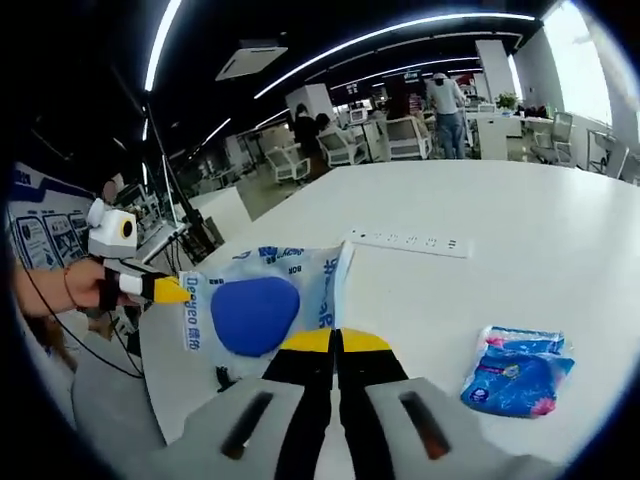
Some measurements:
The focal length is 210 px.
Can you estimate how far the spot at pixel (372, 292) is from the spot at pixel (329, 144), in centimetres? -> ~277.6 centimeters
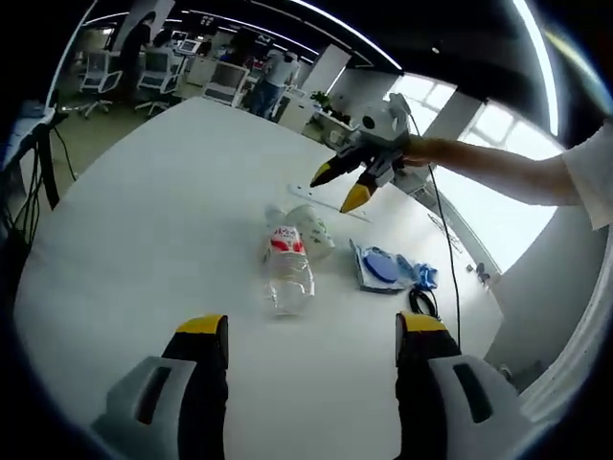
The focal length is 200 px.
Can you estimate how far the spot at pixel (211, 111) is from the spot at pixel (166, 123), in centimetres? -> ~26.6 centimeters
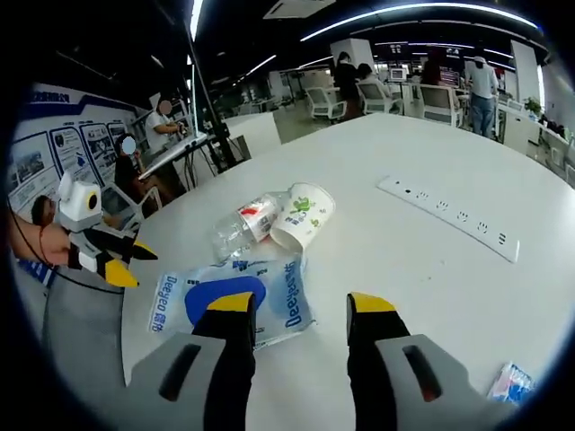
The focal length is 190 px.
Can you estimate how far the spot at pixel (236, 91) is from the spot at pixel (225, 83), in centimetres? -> ~40.1 centimeters
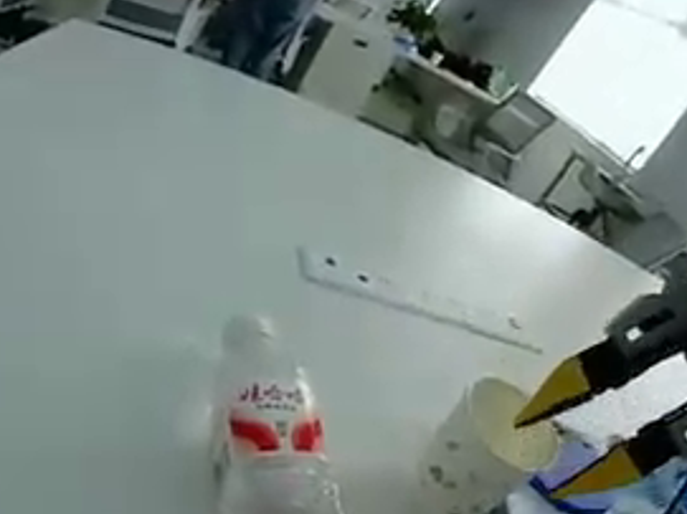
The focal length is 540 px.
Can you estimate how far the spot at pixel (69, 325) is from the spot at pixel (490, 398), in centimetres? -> ~25.9 centimeters
